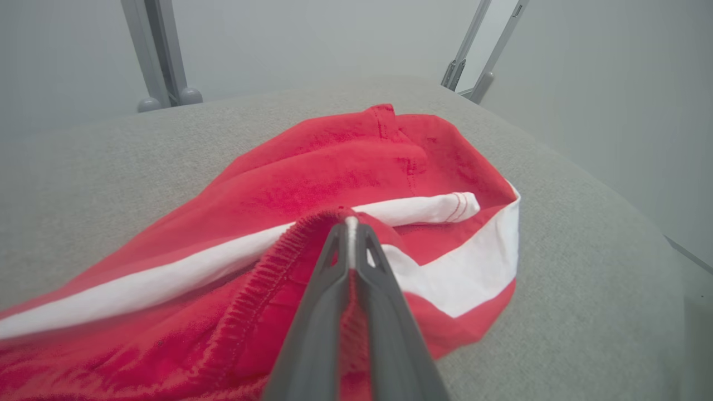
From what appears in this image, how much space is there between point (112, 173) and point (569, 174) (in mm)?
462

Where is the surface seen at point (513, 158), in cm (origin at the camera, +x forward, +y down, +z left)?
(33.0, -4.2, -18.6)

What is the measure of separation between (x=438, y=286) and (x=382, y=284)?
3.45 inches

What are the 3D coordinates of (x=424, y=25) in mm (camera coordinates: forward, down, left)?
(762, -466, -186)

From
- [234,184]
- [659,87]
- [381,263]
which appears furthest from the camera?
[659,87]

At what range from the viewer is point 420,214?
0.18 metres

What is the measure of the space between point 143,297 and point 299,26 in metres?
0.57

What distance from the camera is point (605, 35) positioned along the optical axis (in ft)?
2.15

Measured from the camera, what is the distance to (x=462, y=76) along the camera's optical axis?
3.268 feet

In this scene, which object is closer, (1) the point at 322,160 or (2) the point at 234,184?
(2) the point at 234,184

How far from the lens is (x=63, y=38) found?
12.91 inches

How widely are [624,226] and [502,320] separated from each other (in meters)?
0.24

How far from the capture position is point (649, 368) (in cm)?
18.6

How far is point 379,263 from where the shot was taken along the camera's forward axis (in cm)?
8.3

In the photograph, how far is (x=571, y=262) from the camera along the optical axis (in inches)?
9.11

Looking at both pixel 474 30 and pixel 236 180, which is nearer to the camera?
pixel 236 180

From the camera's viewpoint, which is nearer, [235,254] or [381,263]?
[381,263]

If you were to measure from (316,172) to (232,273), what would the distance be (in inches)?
3.21

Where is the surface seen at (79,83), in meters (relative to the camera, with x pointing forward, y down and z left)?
(0.370, -0.156, 0.392)

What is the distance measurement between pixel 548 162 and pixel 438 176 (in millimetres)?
212

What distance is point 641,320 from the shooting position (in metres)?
0.21

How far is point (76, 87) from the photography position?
0.37 meters

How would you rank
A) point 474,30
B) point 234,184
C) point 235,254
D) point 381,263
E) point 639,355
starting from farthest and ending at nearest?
point 474,30 → point 639,355 → point 234,184 → point 235,254 → point 381,263
